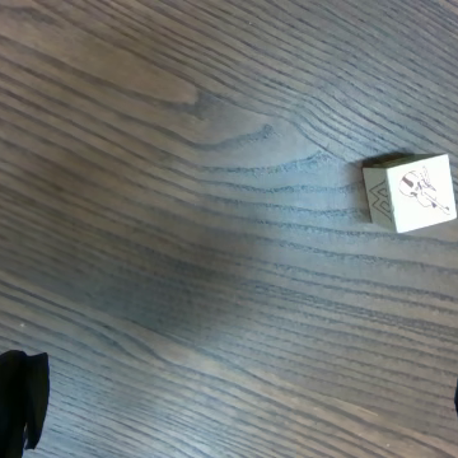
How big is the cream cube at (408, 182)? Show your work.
Real size: about 3.3 cm
Endpoints: (404, 158), (417, 228)
Size in the image = sqrt((417 - 404)^2 + (228 - 158)^2) = 71 px
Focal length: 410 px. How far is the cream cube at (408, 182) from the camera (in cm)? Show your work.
Depth = focal length * real size / size in the image = 410 * 3.3 / 71 = 19.1 cm
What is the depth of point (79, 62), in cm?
19.5
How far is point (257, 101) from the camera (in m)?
0.206
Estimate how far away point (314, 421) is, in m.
0.235
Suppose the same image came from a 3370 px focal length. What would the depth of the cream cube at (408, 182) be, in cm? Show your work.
Depth = focal length * real size / size in the image = 3370 * 3.3 / 71 = 156.6 cm
